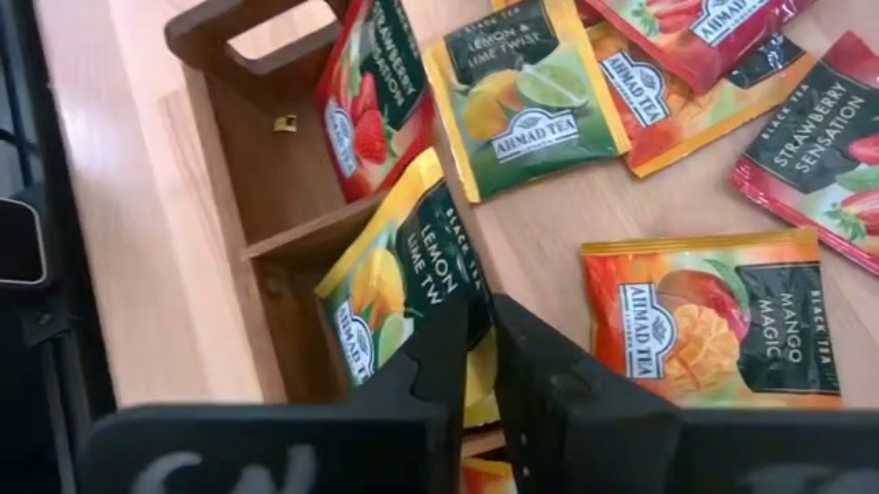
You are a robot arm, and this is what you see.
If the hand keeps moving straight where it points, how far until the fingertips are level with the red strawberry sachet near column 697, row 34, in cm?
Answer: 9.0 centimeters.
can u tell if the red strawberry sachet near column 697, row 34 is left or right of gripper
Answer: Right.
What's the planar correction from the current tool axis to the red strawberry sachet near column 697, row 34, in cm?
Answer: 8.8 centimeters to the right, 7.2 centimeters up.
